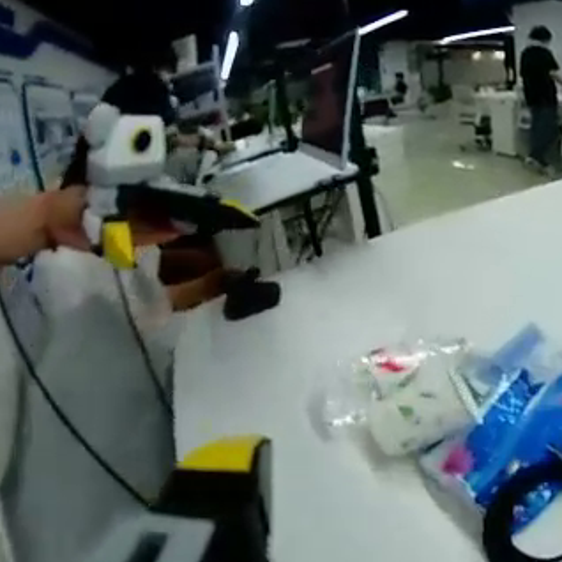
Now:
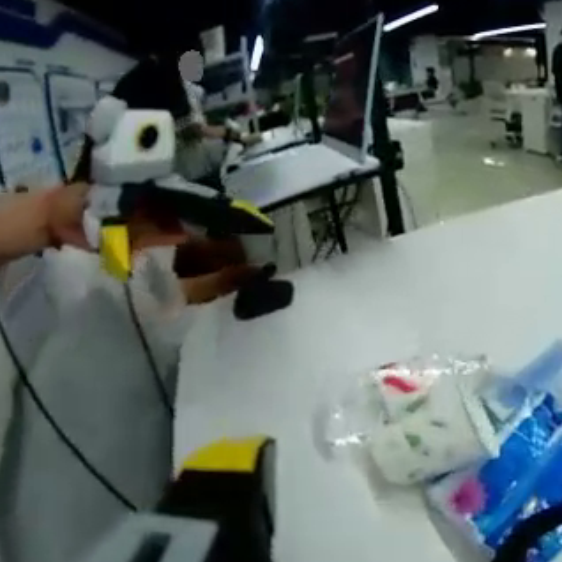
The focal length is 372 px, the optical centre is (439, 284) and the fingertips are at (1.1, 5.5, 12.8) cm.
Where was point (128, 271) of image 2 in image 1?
[132, 262]
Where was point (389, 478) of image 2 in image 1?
[385, 449]
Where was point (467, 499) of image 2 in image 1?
[457, 465]
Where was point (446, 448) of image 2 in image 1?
[436, 416]
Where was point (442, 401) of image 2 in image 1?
[430, 376]
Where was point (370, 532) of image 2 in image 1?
[369, 502]
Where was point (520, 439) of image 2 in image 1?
[499, 409]
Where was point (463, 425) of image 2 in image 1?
[451, 395]
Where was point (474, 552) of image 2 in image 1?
[469, 513]
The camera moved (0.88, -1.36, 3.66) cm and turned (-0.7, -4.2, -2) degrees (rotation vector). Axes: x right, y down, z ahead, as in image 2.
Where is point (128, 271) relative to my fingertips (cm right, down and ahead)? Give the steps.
In image 1: (132, 262)
Lens distortion: too large to triangulate
Depth by eye ≈ 16.1 cm
Right of the camera ≈ -18.4 cm
Down from the camera ≈ -0.8 cm
From the fingertips = (right, down, depth) - fingertips = (-18.4, -0.8, 16.1) - (1.1, 5.5, 12.8) = (-19.5, -6.3, 3.3) cm
Between the fingers? no
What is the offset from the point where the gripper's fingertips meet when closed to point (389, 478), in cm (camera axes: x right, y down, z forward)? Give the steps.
In image 1: (385, 449)
Lens distortion: too large to triangulate
Depth by eye ≈ 24.6 cm
Right of the camera ≈ -3.7 cm
Down from the camera ≈ 14.3 cm
From the fingertips = (right, down, depth) - fingertips = (-3.7, 14.3, 24.6) - (1.1, 5.5, 12.8) = (-4.8, 8.8, 11.8) cm
Between the fingers? no
